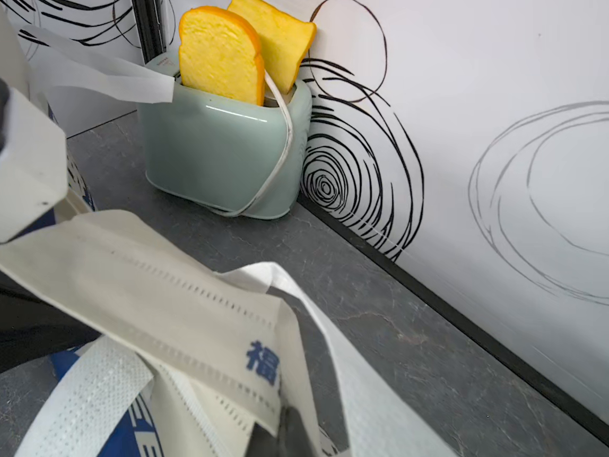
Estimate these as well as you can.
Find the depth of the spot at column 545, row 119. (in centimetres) From where the picture was taken, the spot at column 545, row 119 is about 33.7 cm away.
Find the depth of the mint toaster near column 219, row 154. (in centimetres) From where the picture was taken, the mint toaster near column 219, row 154 is about 43.5 cm away.
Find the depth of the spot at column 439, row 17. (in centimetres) From where the picture was taken, the spot at column 439, row 17 is about 35.2 cm away.
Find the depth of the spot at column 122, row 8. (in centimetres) From where the picture was taken, the spot at column 122, row 8 is about 60.8 cm away.
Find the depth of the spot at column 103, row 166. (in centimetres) From where the picture was taken, the spot at column 103, row 166 is about 55.0 cm away.
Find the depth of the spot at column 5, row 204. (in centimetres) From where the picture was taken, the spot at column 5, row 204 is about 9.1 cm away.
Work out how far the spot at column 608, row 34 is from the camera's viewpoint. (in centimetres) The spot at column 608, row 34 has a depth from the camera of 28.3 cm.
